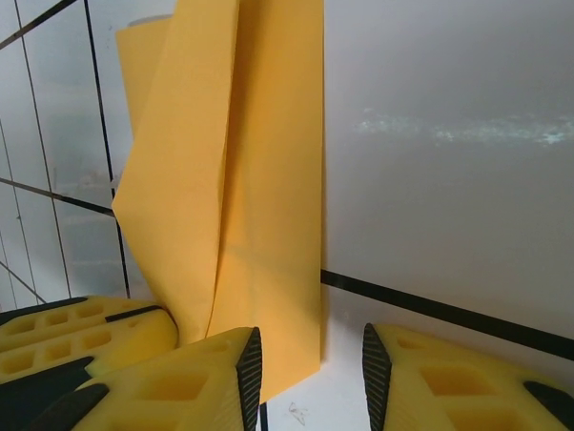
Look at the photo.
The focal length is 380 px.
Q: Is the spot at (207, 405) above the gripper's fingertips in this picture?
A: no
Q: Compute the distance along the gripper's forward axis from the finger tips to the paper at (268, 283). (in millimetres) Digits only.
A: 24
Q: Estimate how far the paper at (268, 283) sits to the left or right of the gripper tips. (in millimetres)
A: left: 13
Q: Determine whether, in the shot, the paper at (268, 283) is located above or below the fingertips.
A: above
